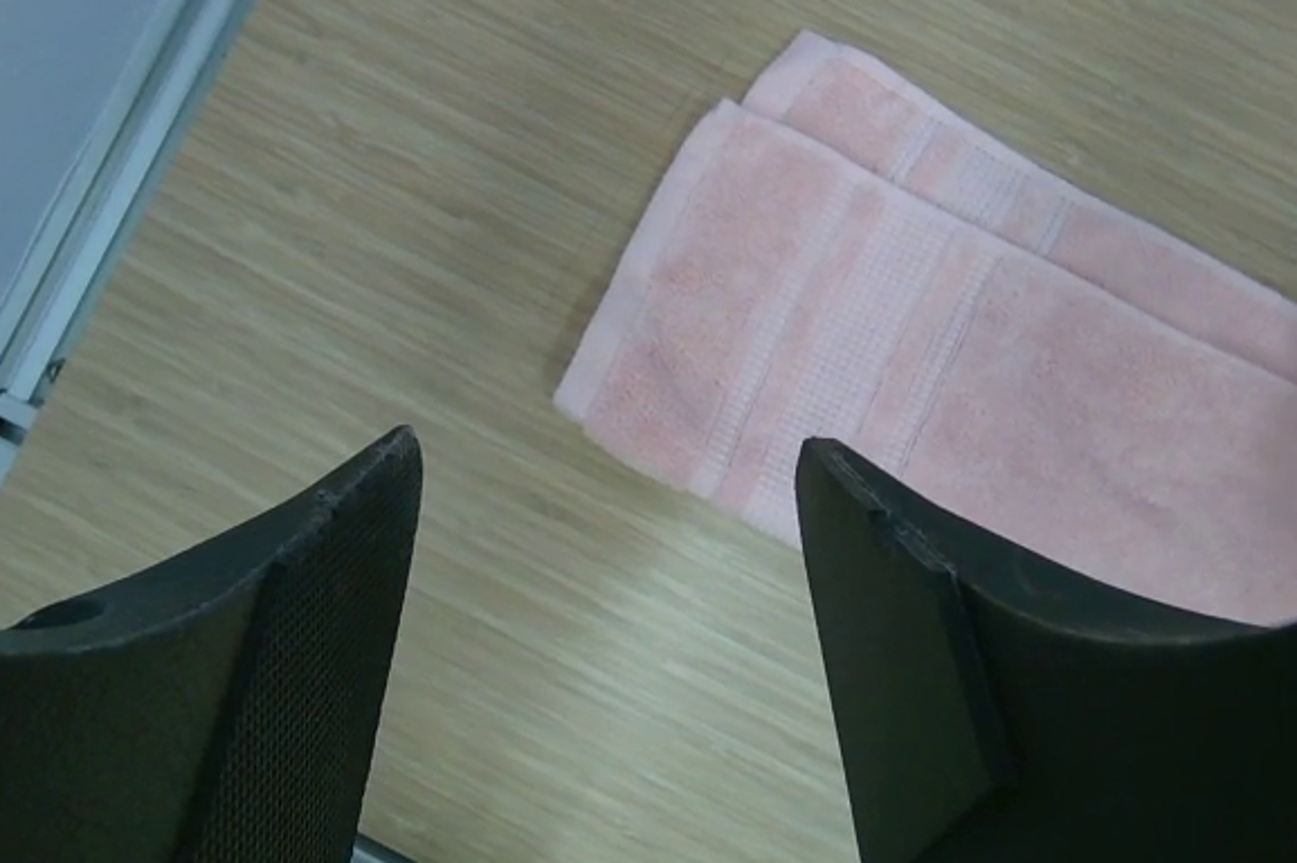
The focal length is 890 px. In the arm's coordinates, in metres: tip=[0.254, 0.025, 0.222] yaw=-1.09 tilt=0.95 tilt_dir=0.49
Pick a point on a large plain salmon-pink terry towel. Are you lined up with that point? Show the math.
Large plain salmon-pink terry towel: pixel (792, 300)
Where the gripper would land if it went straight down: (628, 435)
Offset right in the image ≈ 0.067 m
Offset up in the image ≈ 0.054 m
Image right, in the arm's axes = (cos(yaw), sin(yaw)) = (cos(-1.09), sin(-1.09)) = (0.462, -0.887)
Image up, in the arm's axes = (-sin(yaw), cos(yaw)) = (0.887, 0.462)
Move = offset right * image right + offset up * image up = 0.067 * (0.462, -0.887) + 0.054 * (0.887, 0.462) = (0.079, -0.034) m
Goal = tip + move = (0.254, 0.025) + (0.079, -0.034) = (0.333, -0.009) m
Length of the move = sqrt(0.079^2 + (-0.034)^2) = 0.086 m
Lined up (within 0.02 m)? 0.086 >= 0.02, so no
